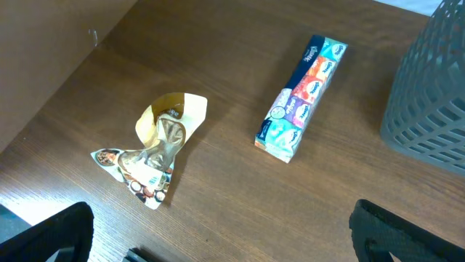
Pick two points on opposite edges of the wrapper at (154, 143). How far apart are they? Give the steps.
True span ≈ 20.1 cm
Edges: (122, 182), (196, 95)
Span in the image = √((196 - 122)² + (182 - 95)²) = 114 px
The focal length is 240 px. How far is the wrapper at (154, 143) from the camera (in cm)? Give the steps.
Distance from the camera = focal length · true span / span in the image = 240 · 20.1 / 114 = 42.3 cm
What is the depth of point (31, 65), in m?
0.462
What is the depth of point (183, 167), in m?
0.449
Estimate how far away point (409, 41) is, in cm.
53.3
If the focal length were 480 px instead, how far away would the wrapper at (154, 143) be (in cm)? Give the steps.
Distance from the camera = focal length · true span / span in the image = 480 · 20.1 / 114 = 84.6 cm
